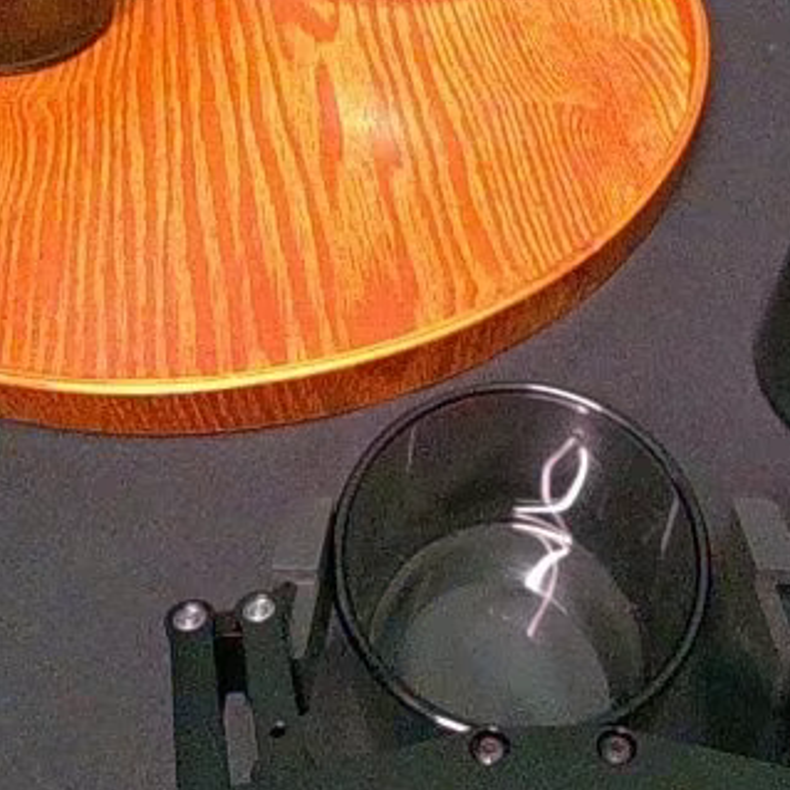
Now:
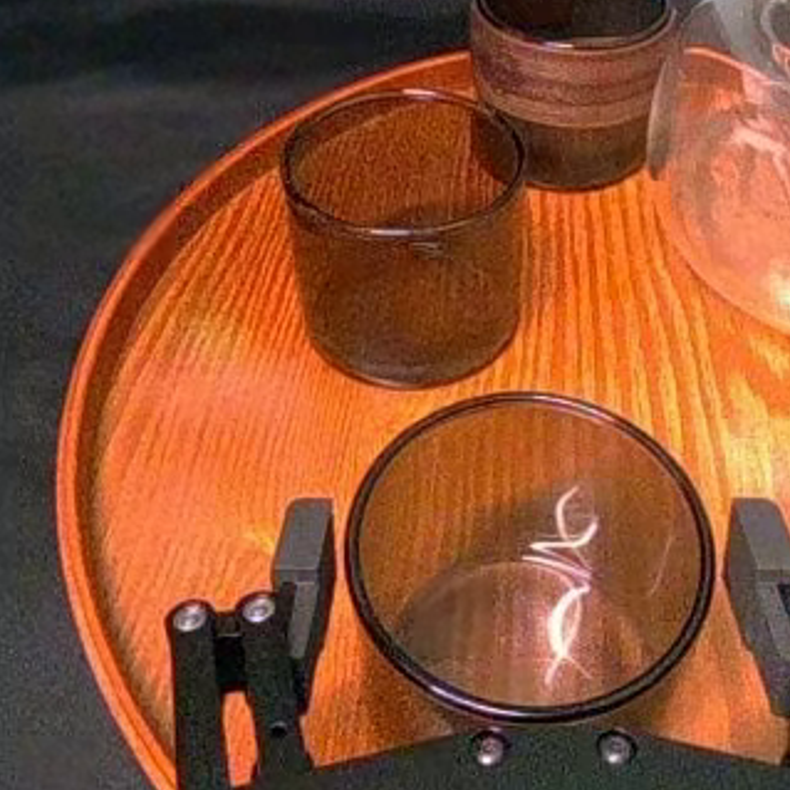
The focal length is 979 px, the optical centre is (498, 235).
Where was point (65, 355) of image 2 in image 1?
out of view
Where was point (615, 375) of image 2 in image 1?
[194, 38]
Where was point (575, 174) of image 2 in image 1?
out of view
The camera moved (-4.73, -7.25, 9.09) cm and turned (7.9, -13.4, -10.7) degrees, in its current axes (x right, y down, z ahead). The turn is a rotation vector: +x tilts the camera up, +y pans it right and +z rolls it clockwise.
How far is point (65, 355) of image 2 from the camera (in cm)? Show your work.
In image 1: out of view, so can't triangulate
Depth by eye ≈ 29.0 cm
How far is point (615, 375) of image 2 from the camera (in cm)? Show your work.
In image 1: (194, 38)
Lens distortion: small
Corrected for the turn = (194, 38) rotated by (-7.9, 13.4, 10.7) degrees = (461, 151)
Parallax in y = 151 − 375 = -224 px
Pixels from centre = 151 − 235 = -84 px
Depth = (focal length × move down − pixels from centre × move ahead) ÷ parallax = (979 × (-7.25) − (-84) × 9.09) ÷ (-224) = (-7097.75 − (-763.56)) ÷ (-224) = -6334.19 ÷ (-224) = 28.3 cm
